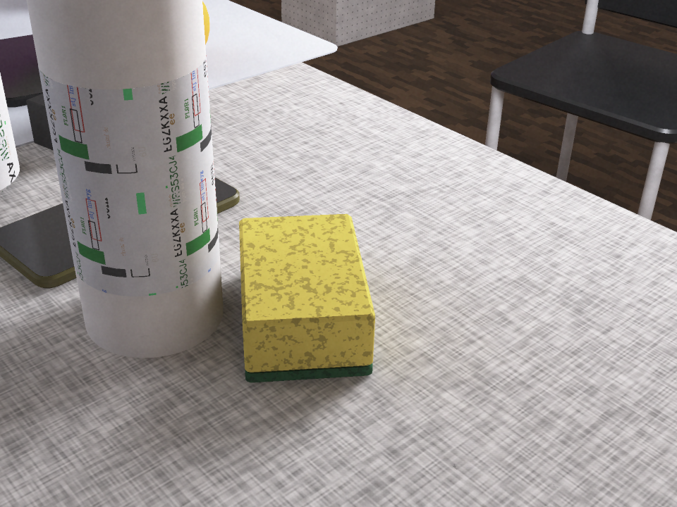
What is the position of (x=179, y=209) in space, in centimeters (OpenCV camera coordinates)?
(-7.6, -2.1, 41.8)

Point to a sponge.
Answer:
(304,299)

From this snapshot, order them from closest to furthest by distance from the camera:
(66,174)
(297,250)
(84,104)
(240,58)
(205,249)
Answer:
(84,104) → (66,174) → (205,249) → (297,250) → (240,58)

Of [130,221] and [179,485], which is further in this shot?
[130,221]

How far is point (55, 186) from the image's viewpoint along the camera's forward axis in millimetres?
607

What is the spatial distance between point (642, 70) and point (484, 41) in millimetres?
1533

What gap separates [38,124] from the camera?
64.4 cm

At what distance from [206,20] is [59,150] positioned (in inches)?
15.79

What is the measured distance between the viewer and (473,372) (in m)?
0.452

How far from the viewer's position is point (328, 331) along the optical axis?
0.429 m

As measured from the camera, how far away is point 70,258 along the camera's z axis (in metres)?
0.519

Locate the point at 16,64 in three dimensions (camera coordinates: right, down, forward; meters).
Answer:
(-0.283, -0.167, 0.769)

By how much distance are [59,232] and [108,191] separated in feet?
0.513

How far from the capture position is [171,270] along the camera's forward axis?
43.2 centimetres

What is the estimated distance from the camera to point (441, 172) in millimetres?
636

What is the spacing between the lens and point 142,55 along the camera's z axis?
37.0 centimetres

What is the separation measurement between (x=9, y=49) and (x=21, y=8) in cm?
14.6

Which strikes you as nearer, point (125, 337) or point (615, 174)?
point (125, 337)
